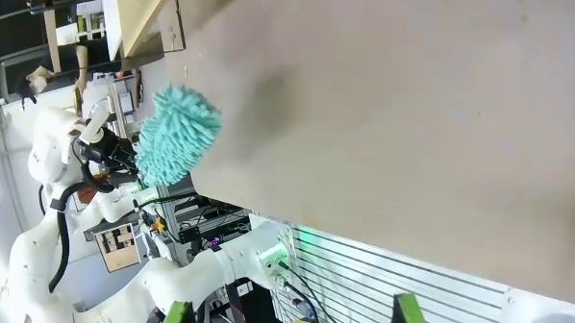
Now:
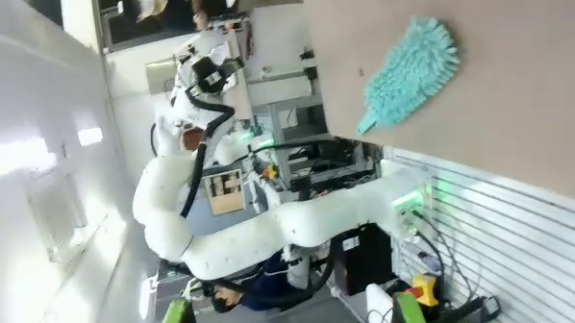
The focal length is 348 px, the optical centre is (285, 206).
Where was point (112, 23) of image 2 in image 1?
[7, 72]
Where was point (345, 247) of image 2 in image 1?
[240, 293]
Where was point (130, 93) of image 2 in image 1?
[25, 147]
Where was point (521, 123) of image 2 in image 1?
[347, 184]
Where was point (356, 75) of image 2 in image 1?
hidden
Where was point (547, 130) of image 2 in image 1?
[371, 190]
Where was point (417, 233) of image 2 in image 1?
[285, 283]
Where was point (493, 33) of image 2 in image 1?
[316, 97]
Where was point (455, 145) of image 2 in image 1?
[294, 206]
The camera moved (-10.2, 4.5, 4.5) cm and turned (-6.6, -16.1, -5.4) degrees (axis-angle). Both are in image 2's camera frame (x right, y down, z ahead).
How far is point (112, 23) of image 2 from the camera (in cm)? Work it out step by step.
Match in image 1: (7, 72)
Lens distortion: too large to triangulate
Estimated depth ≈ 538.4 cm
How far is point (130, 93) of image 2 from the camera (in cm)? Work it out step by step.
Match in image 1: (25, 147)
Lens distortion: too large to triangulate
Estimated depth ≈ 587.6 cm
